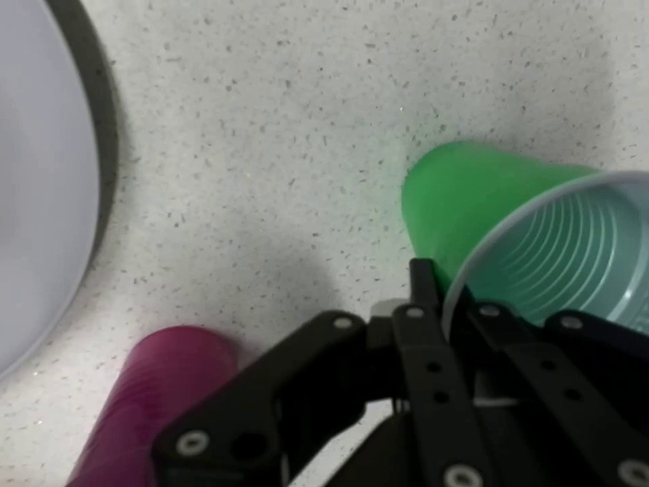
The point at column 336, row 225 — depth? It's 24.6 centimetres away.
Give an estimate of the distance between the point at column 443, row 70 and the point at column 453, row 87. That's roughly 1.0 centimetres.
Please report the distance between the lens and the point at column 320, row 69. Its depth is about 21.3 centimetres.
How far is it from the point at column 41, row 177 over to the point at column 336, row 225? approx 12.9 centimetres
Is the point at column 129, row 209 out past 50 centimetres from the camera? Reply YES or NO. NO
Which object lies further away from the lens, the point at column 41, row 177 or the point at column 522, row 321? It would be the point at column 41, row 177.
